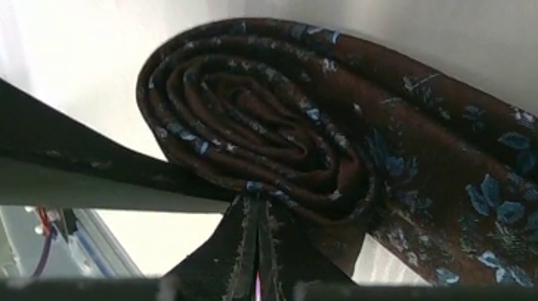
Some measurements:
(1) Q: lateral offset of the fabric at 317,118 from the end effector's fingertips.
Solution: right: 0.019 meters
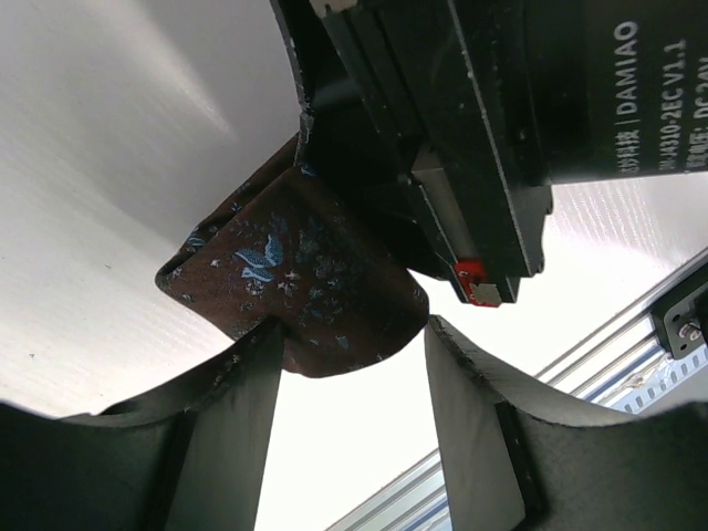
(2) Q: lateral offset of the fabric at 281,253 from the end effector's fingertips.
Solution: left: 0.021 meters
